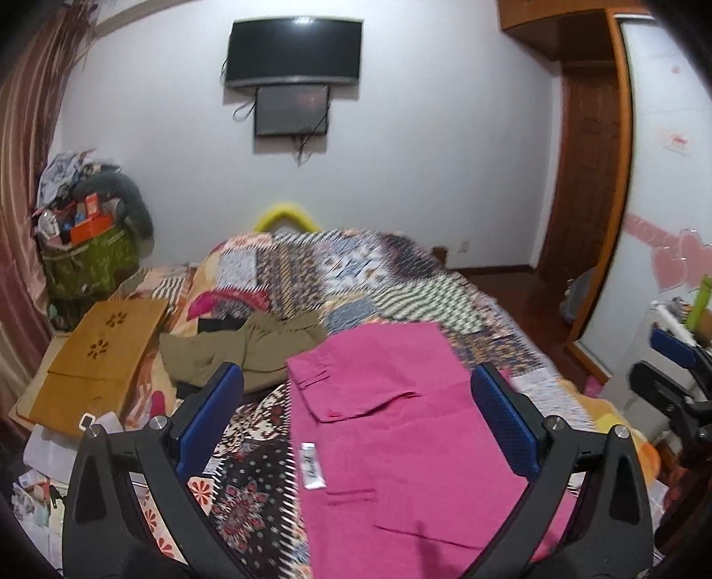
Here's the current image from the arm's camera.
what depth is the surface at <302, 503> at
7.7 inches
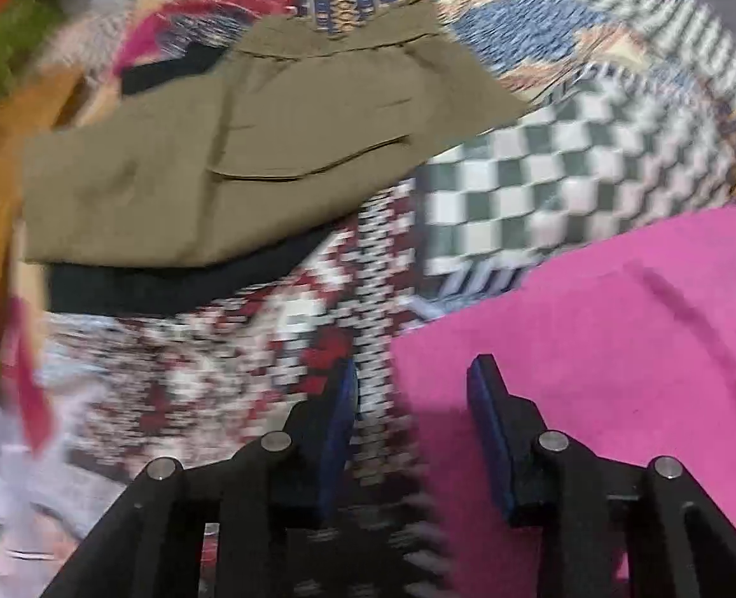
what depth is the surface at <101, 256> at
7.6 inches
